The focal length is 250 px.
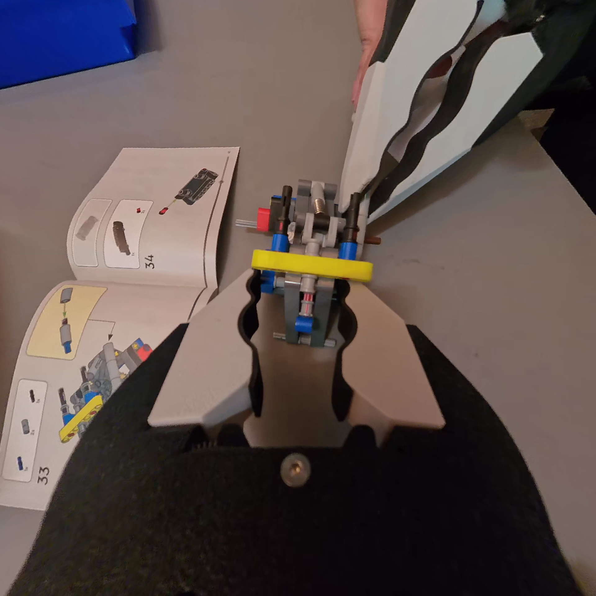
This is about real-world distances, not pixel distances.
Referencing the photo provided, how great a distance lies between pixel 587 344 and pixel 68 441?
12.25 inches

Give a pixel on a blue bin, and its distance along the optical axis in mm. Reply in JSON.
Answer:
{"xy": [61, 35], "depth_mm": 229}

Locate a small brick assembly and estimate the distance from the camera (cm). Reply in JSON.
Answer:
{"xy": [309, 232], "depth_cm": 11.9}

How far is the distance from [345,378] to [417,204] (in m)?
0.169

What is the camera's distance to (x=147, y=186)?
0.194m

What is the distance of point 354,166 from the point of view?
12.8cm

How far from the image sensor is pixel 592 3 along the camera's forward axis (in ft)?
0.344

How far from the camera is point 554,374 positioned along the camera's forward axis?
0.149 metres

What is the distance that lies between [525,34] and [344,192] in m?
0.096

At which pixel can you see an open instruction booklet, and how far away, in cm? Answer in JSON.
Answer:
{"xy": [155, 219], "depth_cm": 17.6}

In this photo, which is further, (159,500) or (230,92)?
(230,92)

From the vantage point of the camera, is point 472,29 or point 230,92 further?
point 230,92

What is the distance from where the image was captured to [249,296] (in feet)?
0.357

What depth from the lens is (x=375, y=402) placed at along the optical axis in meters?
0.067

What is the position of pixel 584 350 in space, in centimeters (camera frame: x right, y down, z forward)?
(17.5, 3.2, 15.2)

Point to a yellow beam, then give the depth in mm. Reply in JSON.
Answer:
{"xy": [311, 266], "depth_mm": 112}

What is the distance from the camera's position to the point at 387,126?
0.382 ft

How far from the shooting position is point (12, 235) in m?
0.197

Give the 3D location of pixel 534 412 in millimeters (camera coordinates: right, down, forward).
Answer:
(135, 66, 143)

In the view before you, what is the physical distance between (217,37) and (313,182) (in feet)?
0.861

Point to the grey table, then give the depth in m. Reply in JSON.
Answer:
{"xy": [467, 290], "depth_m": 0.168}

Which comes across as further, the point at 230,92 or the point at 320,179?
the point at 230,92
